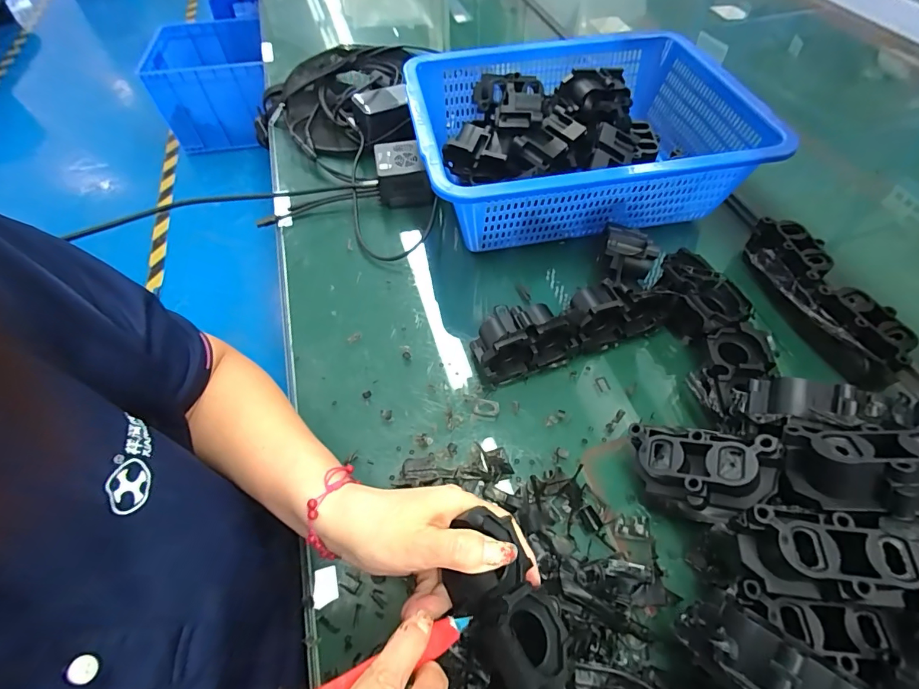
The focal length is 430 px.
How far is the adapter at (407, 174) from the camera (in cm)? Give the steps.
Edges: (399, 141), (408, 207)
Actual size ~ 9.0 cm
Apparent size = sqrt((408 - 399)**2 + (207 - 141)**2) = 67 px
Distance from the camera = focal length * actual size / apparent size = 430 * 9.0 / 67 = 57.8 cm
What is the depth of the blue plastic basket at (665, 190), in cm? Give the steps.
Edges: (432, 190), (797, 136)
Actual size ~ 47.3 cm
Apparent size = sqrt((797 - 432)**2 + (190 - 136)**2) = 369 px
Distance from the camera = focal length * actual size / apparent size = 430 * 47.3 / 369 = 55.1 cm
